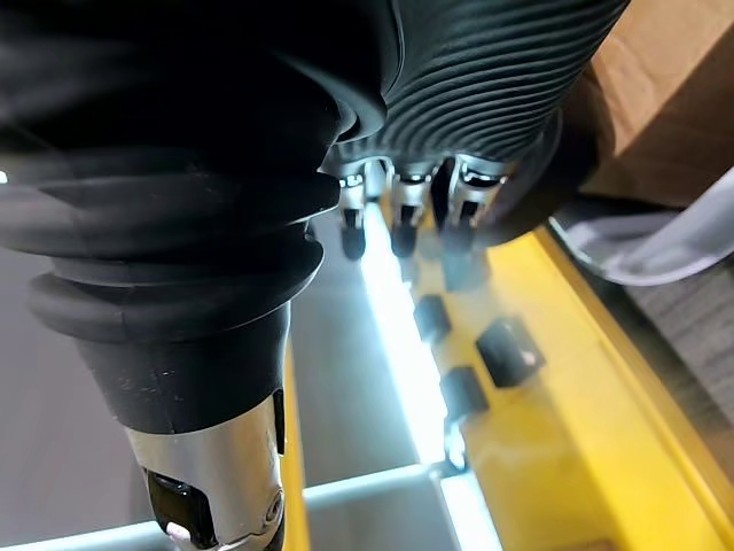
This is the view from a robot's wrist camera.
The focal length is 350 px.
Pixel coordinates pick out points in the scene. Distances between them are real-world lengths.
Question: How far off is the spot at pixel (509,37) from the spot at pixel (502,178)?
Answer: Somewhere around 7.0 centimeters.

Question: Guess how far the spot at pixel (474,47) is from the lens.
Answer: I'd estimate 7.4 centimeters.

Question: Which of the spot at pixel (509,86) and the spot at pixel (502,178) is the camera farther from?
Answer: The spot at pixel (502,178) is more distant.

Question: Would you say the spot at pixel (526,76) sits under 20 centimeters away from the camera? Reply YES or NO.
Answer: YES

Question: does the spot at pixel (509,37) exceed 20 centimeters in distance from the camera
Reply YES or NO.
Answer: NO

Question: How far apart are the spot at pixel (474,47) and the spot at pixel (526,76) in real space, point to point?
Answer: Just about 1.8 centimeters.

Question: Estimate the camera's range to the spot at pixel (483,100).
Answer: 9.0 centimeters or so.

